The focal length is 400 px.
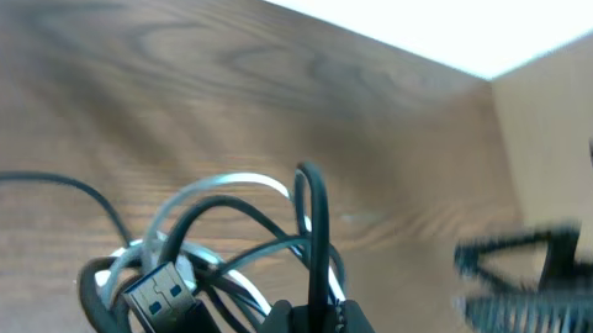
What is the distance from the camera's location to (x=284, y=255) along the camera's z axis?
46.6cm

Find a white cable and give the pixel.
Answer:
(243, 179)

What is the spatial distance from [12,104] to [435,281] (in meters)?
0.582

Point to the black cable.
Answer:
[313, 226]

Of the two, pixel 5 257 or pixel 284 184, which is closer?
pixel 5 257

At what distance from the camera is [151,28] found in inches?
17.53

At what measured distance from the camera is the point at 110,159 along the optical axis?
38.3 cm

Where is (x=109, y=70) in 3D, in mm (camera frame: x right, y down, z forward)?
(-184, -94, 406)

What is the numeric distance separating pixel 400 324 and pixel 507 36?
0.575m

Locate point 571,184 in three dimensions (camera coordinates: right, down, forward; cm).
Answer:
(55.9, 3.6, 77.8)

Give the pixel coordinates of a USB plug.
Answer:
(160,297)

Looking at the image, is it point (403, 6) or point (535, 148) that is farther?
point (535, 148)

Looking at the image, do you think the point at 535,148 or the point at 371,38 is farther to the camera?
the point at 535,148

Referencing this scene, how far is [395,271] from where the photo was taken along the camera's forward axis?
0.569 m

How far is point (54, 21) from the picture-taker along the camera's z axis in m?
0.389

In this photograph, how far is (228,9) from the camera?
518 millimetres

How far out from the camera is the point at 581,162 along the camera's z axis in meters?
0.765

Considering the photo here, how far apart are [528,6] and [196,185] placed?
620 mm

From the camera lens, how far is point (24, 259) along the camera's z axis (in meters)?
0.323

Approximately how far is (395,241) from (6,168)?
1.546ft
